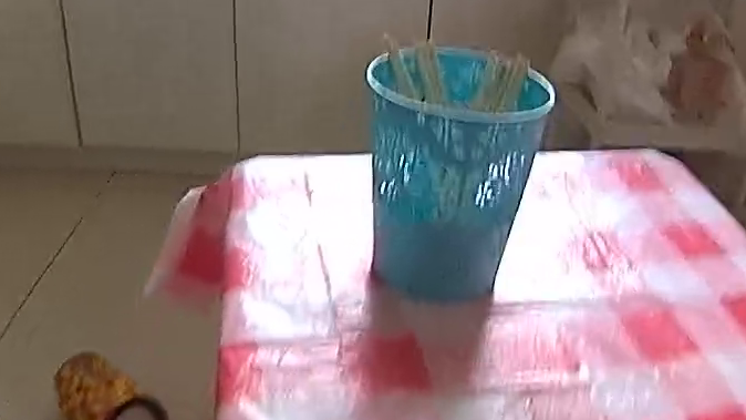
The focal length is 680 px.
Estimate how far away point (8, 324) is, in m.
1.111
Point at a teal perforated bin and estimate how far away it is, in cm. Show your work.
Position in the image: (449, 172)
Endpoints: (373, 174), (523, 190)
Size in the image = sqrt((523 - 373)^2 + (190 - 174)^2) = 151 px
Physical size: about 10.6 cm
Depth = focal length * physical size / size in the image = 680 * 10.6 / 151 = 47.7 cm
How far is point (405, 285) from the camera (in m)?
0.513
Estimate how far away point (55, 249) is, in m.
1.289
